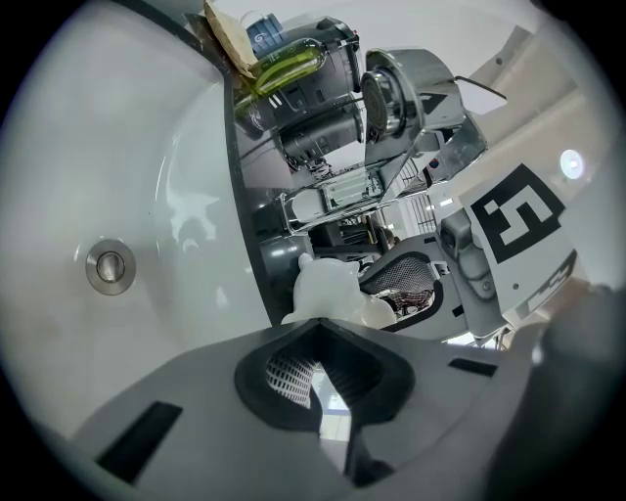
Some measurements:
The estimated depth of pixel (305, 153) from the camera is 156.3 centimetres.
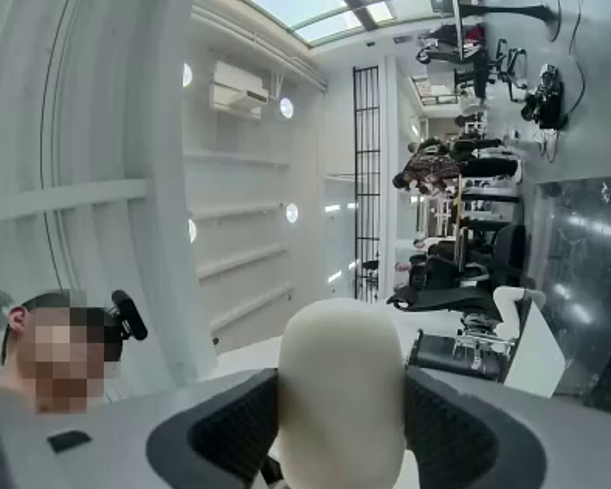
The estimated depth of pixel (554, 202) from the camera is 34.6 centimetres.
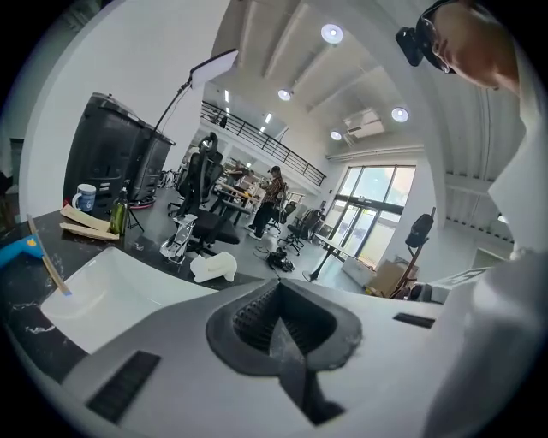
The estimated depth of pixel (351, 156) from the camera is 527.3 centimetres.
